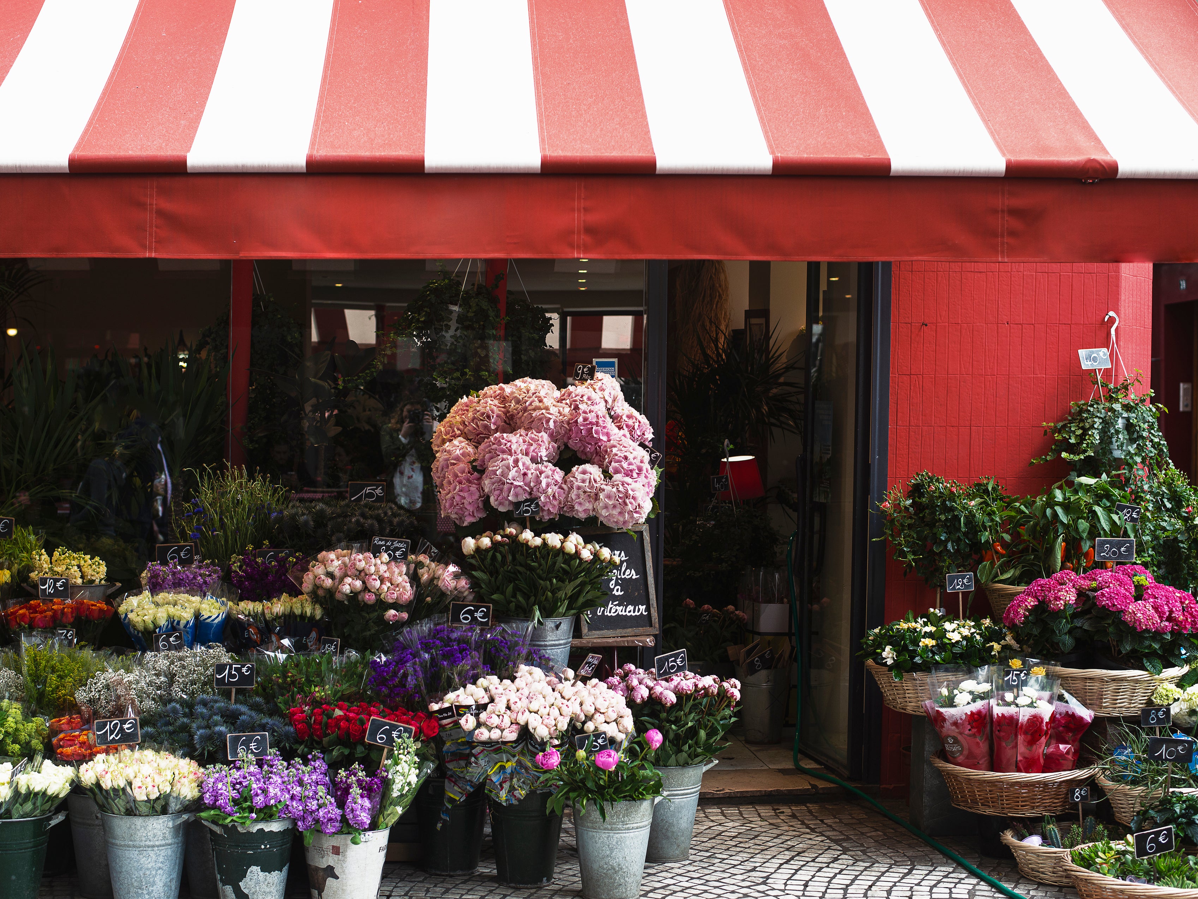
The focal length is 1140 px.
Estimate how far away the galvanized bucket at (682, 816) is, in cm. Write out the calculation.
Edge pixels: (685, 766), (675, 861)
True size ≈ 36.1 cm
Apparent size = √((685 - 675)² + (861 - 766)²) = 96 px
Depth = focal length × true size / apparent size = 1140 × 36.1 / 96 = 428.7 cm
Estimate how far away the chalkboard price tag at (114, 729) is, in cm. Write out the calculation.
Edge pixels: (94, 733), (139, 729)
True size ≈ 14.8 cm
Apparent size = √((139 - 94)² + (733 - 729)²) = 45 px
Depth = focal length × true size / apparent size = 1140 × 14.8 / 45 = 374.9 cm
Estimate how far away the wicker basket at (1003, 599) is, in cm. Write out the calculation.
Edge pixels: (982, 586), (1026, 586)
True size ≈ 19.2 cm
Apparent size = 1026 - 982 = 44 px
Depth = focal length × true size / apparent size = 1140 × 19.2 / 44 = 497.5 cm
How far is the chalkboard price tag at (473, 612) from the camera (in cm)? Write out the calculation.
Edge pixels: (449, 613), (492, 616)
True size ≈ 16.2 cm
Apparent size = √((492 - 449)² + (616 - 613)²) = 43 px
Depth = focal length × true size / apparent size = 1140 × 16.2 / 43 = 429.5 cm
